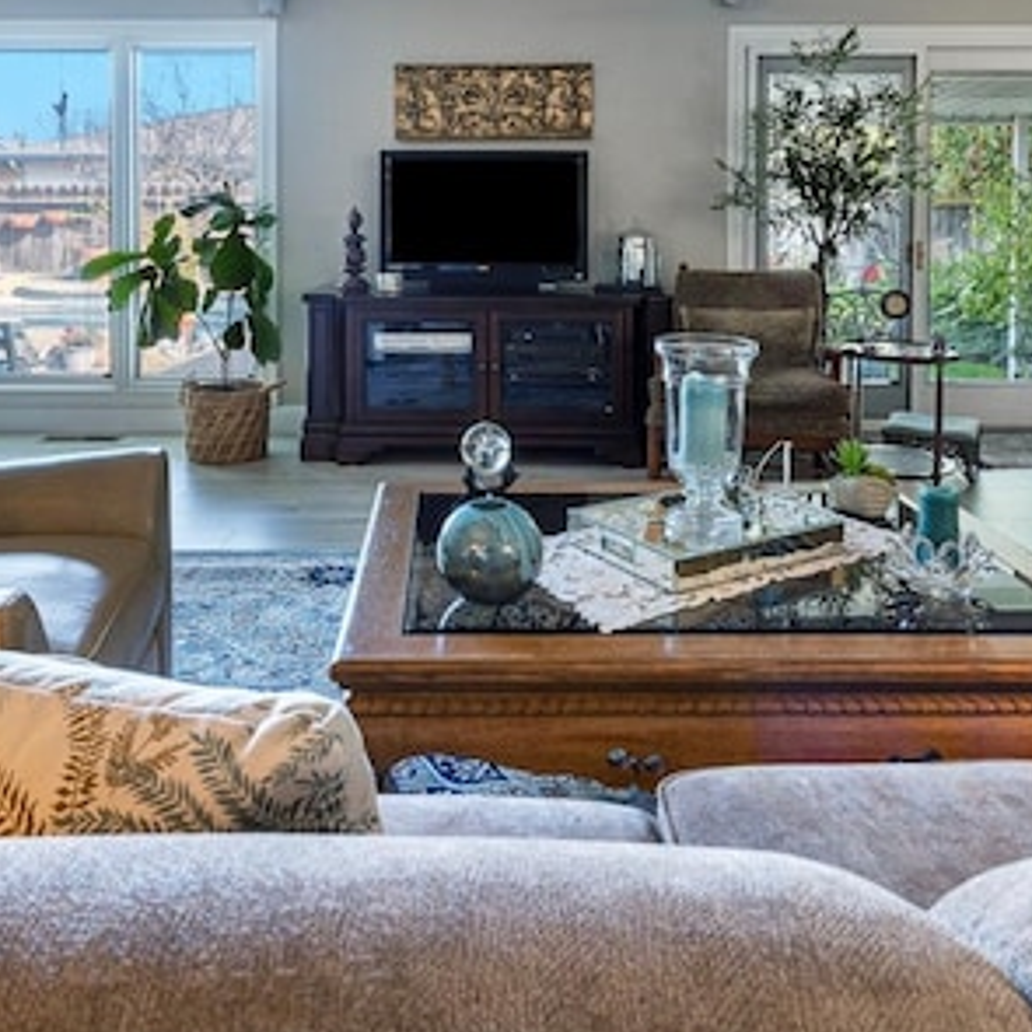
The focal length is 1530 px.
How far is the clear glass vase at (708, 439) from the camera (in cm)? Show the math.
Edge pixels: (706, 331), (706, 543)
True span: about 39.0 cm
Apparent span = 543 - 331 = 212 px
Depth = focal length * true span / apparent span = 1530 * 39.0 / 212 = 281.5 cm
